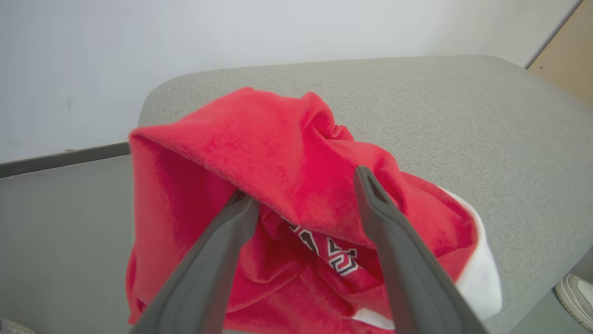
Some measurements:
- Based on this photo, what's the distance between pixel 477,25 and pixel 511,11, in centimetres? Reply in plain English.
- The vector from pixel 477,25 to pixel 511,11 has a length of 14.1 centimetres.
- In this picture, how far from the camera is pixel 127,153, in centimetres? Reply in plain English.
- Pixel 127,153 is at a depth of 69.9 centimetres.
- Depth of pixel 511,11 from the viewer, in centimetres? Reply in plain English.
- The distance from the camera to pixel 511,11 is 73.4 centimetres.
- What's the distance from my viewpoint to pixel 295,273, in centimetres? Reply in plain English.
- Measured from the camera, pixel 295,273 is 12.9 centimetres away.
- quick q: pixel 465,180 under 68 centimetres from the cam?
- Yes.
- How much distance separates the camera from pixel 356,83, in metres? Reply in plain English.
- Pixel 356,83 is at a depth of 0.418 metres.
